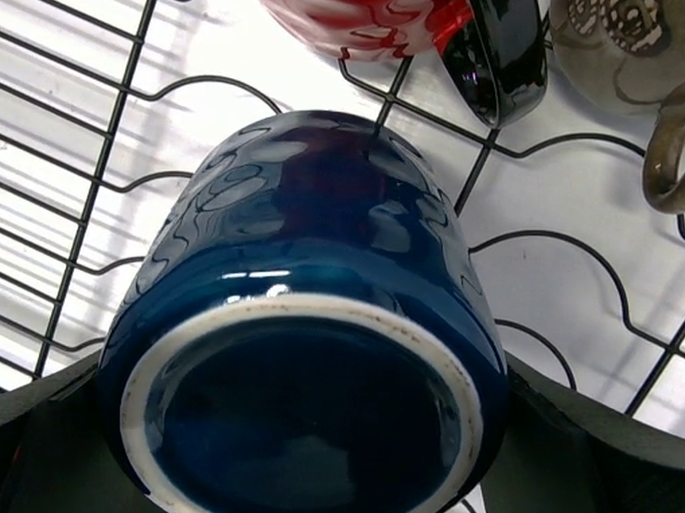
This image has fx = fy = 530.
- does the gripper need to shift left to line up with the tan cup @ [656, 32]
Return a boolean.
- False
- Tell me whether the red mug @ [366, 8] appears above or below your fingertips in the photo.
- The red mug @ [366, 8] appears above the fingertips in the photo.
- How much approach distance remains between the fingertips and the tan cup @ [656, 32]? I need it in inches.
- Roughly 1.5 in ahead of the tips.
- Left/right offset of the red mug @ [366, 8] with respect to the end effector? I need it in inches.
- Best guess: 0.5 in right.
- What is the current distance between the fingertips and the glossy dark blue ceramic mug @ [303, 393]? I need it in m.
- The gap is 0.056 m.
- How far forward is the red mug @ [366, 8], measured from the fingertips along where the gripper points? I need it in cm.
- The red mug @ [366, 8] is 4.4 cm ahead.
